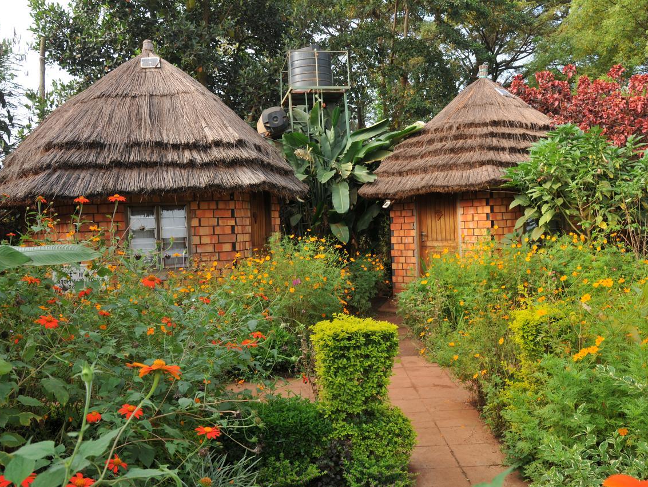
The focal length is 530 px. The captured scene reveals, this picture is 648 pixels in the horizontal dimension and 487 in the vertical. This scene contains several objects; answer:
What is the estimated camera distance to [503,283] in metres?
6.52

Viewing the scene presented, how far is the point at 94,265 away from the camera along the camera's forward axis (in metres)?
2.73

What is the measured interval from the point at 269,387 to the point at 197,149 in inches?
233

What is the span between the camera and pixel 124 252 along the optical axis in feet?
11.2

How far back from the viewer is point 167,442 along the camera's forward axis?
219 centimetres

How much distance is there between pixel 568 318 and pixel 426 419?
4.92ft

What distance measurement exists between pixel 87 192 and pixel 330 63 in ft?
21.7

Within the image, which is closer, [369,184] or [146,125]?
[146,125]

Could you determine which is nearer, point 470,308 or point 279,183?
point 470,308

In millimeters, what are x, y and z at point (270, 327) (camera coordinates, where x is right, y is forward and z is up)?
(-517, 5139, -806)

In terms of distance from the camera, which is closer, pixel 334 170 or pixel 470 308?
pixel 470 308

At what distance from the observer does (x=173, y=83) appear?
936cm

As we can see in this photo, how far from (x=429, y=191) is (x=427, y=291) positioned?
2.44m

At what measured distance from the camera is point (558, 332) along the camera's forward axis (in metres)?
3.59

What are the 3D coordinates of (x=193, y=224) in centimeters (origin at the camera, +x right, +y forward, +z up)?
(-204, 838, 30)

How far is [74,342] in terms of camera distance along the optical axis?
2.45 m

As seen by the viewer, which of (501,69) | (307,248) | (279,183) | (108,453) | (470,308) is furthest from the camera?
(501,69)

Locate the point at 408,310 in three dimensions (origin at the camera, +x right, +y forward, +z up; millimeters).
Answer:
(1218, 7662, -967)

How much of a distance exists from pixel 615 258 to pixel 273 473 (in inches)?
188

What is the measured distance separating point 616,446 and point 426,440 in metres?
1.52

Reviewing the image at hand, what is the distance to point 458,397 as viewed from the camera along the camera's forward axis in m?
4.97

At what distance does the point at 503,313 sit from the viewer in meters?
4.71

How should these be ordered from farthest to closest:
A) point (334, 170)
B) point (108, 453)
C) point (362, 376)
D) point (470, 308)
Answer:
1. point (334, 170)
2. point (470, 308)
3. point (362, 376)
4. point (108, 453)
